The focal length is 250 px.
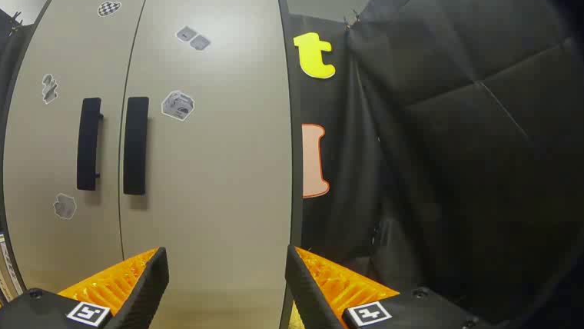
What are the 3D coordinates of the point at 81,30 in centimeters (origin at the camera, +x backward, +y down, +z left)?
(-25.4, -27.7, 35.8)

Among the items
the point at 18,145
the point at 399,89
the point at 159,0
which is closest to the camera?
the point at 18,145

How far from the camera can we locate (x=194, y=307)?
307 millimetres

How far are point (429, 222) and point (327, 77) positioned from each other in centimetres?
76.0

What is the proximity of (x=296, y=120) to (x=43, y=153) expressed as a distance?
0.414 metres

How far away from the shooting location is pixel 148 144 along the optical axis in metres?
0.299

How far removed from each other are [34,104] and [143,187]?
27.8 centimetres

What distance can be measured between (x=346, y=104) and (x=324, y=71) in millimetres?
182

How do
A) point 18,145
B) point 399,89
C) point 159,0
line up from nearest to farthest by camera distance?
point 18,145 < point 159,0 < point 399,89

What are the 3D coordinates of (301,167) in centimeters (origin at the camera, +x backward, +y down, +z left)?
(-36.4, 0.5, -1.5)

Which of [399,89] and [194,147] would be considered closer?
[194,147]

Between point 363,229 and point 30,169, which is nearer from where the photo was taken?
point 30,169

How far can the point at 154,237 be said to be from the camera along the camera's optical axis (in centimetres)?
29.5

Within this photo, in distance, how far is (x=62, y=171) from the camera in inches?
9.82

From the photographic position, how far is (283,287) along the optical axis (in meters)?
0.351

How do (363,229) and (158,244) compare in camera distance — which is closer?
(158,244)

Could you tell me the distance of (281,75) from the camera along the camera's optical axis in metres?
0.366

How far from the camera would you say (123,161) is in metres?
0.284

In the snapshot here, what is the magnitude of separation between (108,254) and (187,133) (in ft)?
0.809

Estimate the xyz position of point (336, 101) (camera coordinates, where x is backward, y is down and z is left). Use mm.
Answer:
(-963, -280, -188)

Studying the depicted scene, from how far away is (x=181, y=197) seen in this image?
0.311 m

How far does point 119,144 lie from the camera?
0.930 feet

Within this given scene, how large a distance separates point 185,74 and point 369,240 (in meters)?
0.962
